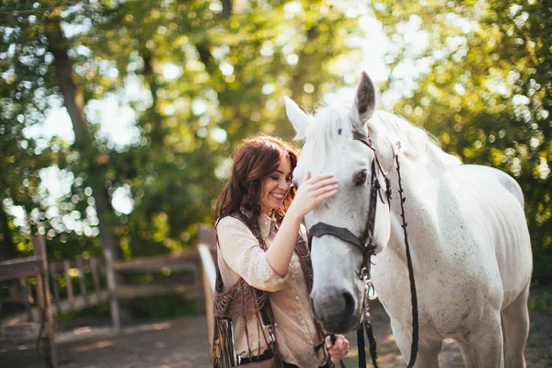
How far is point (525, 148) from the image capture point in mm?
4602

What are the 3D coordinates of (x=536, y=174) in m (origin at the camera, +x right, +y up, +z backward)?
(2.58, 0.10, -4.68)

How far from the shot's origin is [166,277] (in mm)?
10992

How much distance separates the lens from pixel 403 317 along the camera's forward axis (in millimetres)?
2355

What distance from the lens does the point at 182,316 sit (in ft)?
33.8

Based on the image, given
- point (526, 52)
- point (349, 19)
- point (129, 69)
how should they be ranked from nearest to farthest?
1. point (526, 52)
2. point (349, 19)
3. point (129, 69)

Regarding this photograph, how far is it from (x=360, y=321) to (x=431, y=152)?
1.19 m

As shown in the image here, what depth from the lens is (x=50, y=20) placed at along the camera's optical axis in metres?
7.30

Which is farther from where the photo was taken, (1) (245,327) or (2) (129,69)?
(2) (129,69)

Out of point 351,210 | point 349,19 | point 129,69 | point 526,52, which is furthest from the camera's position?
point 129,69

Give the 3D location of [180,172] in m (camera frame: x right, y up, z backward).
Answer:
(-1.77, 0.21, -8.78)

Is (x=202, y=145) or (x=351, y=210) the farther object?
(x=202, y=145)

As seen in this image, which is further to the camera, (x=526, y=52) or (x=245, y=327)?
(x=526, y=52)

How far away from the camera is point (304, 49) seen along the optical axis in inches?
387

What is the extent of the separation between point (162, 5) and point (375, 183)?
8.19 meters

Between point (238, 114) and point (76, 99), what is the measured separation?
10.5ft

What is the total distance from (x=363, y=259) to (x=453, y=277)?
0.74 metres

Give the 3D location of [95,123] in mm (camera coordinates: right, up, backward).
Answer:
(-3720, 1240, -9711)

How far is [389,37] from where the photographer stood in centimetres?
578

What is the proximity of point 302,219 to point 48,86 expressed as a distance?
8.77 m

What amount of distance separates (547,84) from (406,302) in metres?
2.69

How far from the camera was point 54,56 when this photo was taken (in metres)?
9.01

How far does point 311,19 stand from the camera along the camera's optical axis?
965cm
